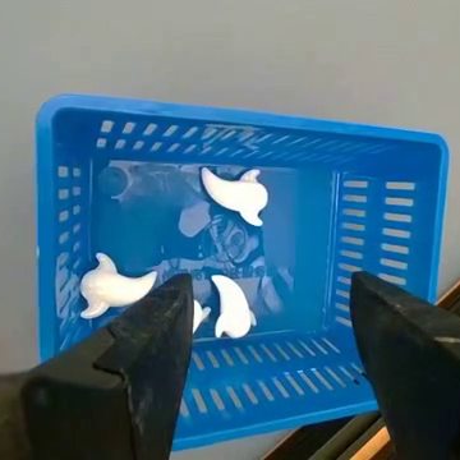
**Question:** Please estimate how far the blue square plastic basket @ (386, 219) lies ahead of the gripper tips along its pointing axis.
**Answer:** 3.4 inches.

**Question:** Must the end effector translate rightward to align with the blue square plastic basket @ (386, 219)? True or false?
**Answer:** True.

